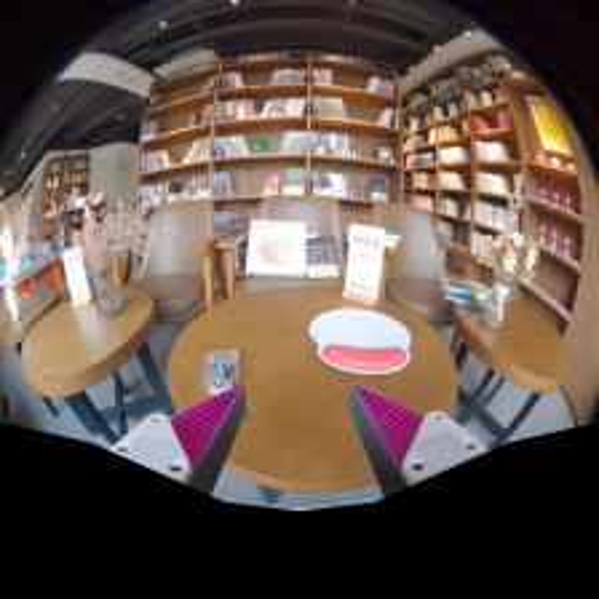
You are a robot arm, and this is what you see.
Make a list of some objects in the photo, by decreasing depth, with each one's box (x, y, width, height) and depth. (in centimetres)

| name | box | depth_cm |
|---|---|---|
| book | [262, 174, 16, 21] | 209.1 |
| book | [251, 139, 16, 16] | 189.7 |
| brown leather chair | [374, 203, 78, 123] | 124.9 |
| brown leather chair | [217, 195, 128, 102] | 123.2 |
| book | [305, 235, 35, 43] | 117.7 |
| framed picture | [246, 219, 62, 59] | 117.1 |
| brown leather chair | [131, 201, 94, 120] | 114.2 |
| white sign stand | [342, 225, 43, 80] | 61.9 |
| glass vase | [88, 265, 35, 53] | 50.4 |
| clear plastic case | [203, 350, 35, 46] | 36.0 |
| round wooden side table | [168, 286, 289, 209] | 28.6 |

